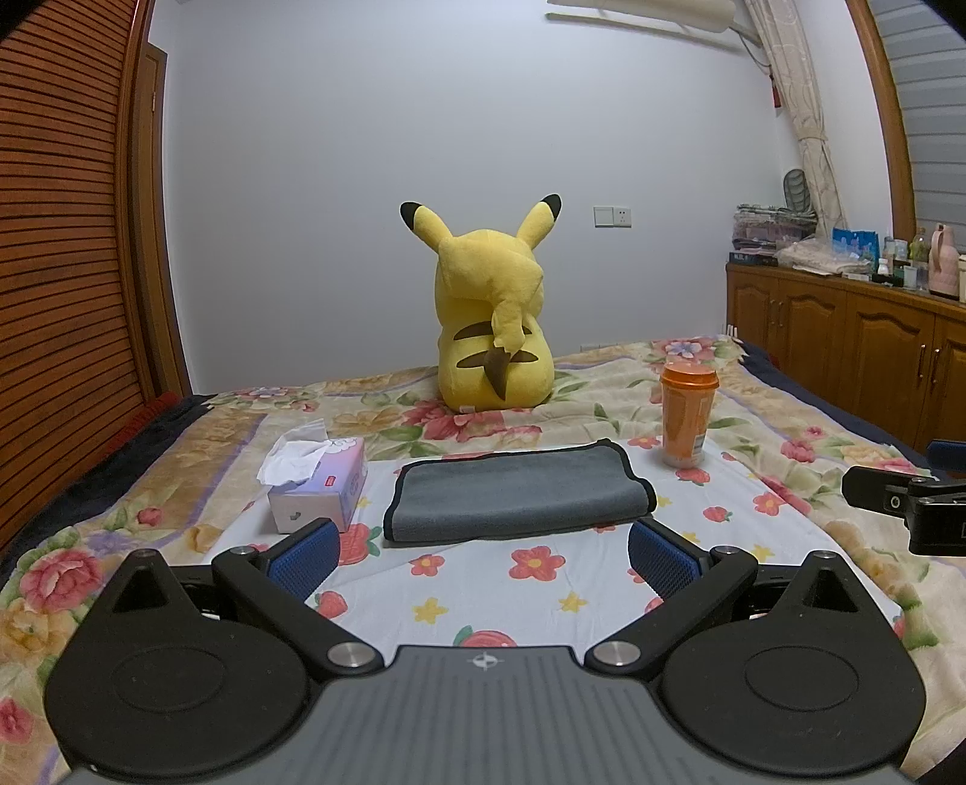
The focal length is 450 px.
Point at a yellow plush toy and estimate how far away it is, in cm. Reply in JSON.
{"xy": [494, 352], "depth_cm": 82.3}
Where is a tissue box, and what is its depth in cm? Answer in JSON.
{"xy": [330, 494], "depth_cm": 47.7}
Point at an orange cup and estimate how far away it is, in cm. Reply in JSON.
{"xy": [689, 385], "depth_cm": 53.9}
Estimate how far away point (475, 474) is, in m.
0.60
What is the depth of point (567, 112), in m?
1.58
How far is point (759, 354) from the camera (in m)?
1.09
